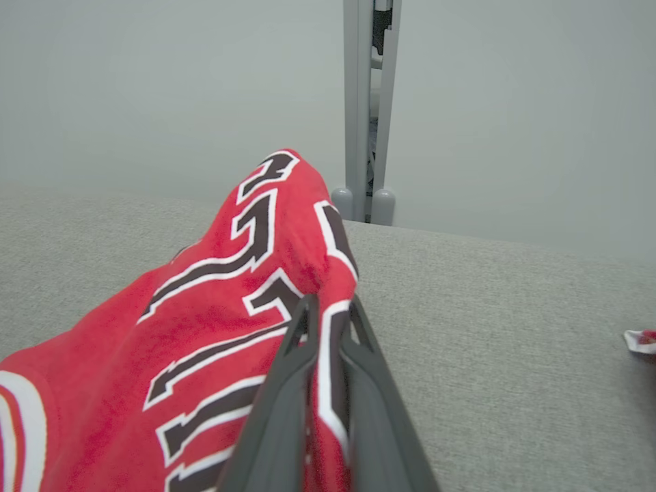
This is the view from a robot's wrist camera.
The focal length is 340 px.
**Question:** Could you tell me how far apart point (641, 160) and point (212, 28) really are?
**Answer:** 0.611 m.

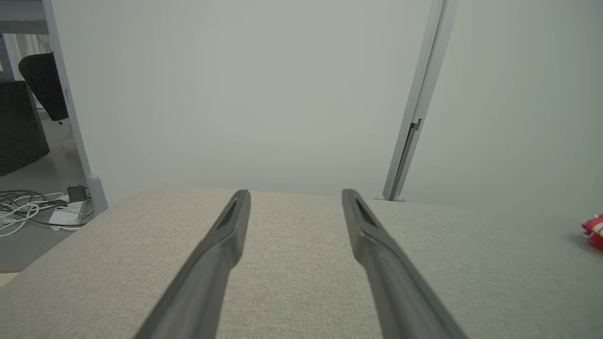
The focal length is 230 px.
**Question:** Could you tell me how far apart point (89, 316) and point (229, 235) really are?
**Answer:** 0.246 m.

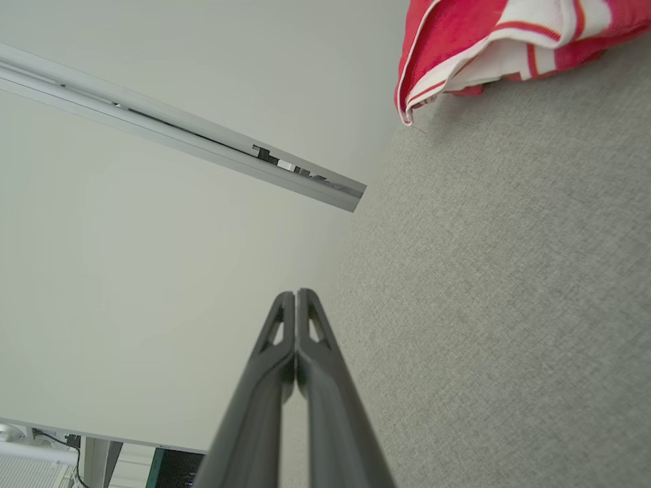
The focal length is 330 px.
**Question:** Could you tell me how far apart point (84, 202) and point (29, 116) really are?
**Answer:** 0.157 m.

